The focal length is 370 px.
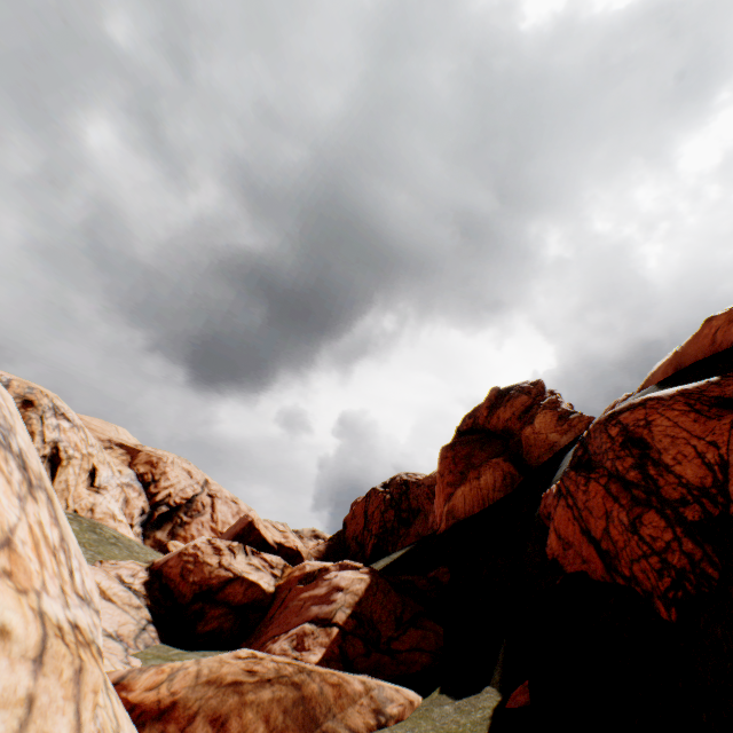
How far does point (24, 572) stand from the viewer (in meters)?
2.99

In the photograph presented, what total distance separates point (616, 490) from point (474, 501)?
15.7 metres

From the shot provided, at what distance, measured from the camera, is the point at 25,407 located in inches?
1455

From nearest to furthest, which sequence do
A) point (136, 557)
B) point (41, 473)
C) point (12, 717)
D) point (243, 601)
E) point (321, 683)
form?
point (12, 717), point (41, 473), point (321, 683), point (243, 601), point (136, 557)

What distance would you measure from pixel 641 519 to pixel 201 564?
18.6 meters

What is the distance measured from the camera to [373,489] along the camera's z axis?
156 ft

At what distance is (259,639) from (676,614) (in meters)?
14.7

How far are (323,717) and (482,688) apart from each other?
4.00 metres

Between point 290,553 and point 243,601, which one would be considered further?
point 290,553

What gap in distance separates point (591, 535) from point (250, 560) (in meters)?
16.8

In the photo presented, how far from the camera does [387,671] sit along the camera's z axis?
11.1m

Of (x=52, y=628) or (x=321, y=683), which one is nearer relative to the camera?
(x=52, y=628)

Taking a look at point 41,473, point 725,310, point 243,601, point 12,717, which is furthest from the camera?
point 243,601

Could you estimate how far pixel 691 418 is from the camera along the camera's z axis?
8.49m

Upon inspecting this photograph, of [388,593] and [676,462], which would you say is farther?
[388,593]

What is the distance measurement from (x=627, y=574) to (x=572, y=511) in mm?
2218

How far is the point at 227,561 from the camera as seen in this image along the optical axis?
18.6 meters

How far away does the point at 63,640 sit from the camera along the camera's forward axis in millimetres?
3072

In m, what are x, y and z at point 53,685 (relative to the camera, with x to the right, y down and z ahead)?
(-2.44, 2.48, 2.85)

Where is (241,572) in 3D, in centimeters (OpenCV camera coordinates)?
(-621, 1018, 1814)

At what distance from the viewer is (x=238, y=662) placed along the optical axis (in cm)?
875

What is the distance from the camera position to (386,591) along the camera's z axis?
48.8 ft

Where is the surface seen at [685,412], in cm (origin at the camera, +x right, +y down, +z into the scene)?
(751, 109, 862)
